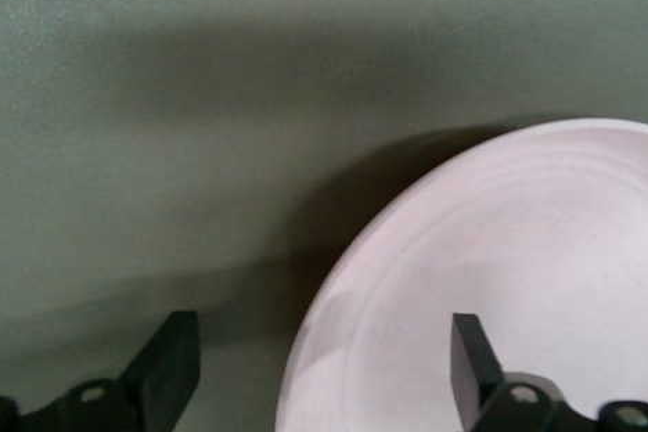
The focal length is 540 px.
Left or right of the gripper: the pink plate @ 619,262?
I'm going with right.

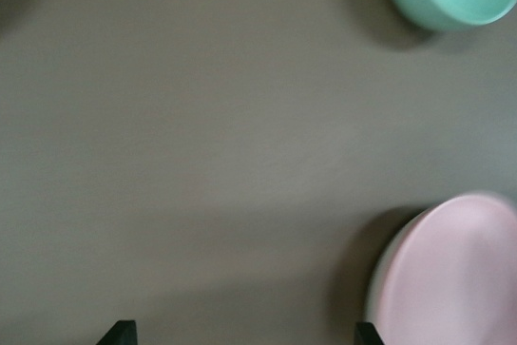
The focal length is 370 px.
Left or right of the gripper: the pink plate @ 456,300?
I'm going with right.

